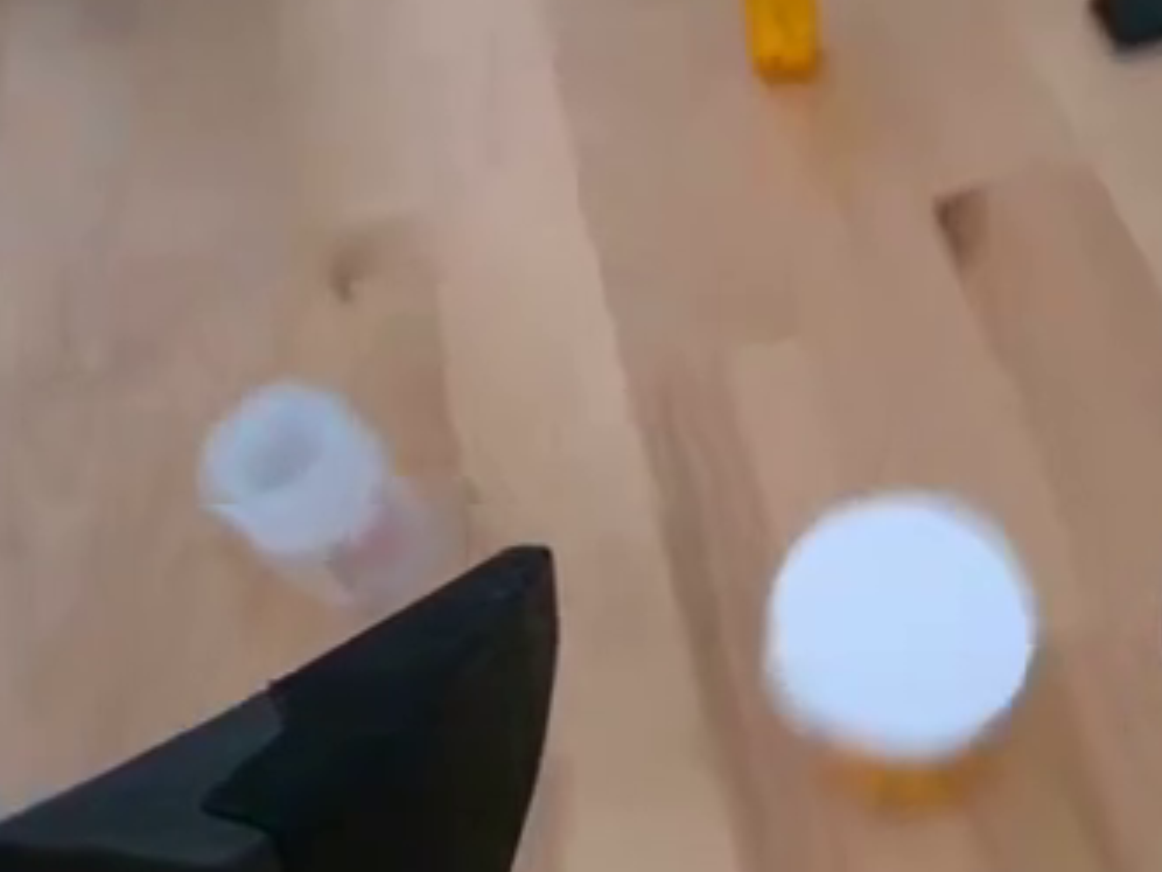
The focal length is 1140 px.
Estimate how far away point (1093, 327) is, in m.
0.288
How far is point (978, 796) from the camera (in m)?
0.233
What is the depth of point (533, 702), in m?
0.099
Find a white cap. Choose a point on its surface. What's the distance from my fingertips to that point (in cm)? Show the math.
Where the fingertips would meet: at (858, 617), depth ~ 11.0 cm
White cap: at (904, 656), depth ~ 18.3 cm
Forward = object depth - fingertip depth = 18.3 - 11.0 = 7.3 cm
Right of the fingertips ~ 1.4 cm
Down from the fingertips ~ 1.9 cm
Straight-line distance = sqrt(forward**2 + right**2 + down**2) = sqrt(7.3**2 + 1.4**2 + 1.9**2) = 7.7 cm
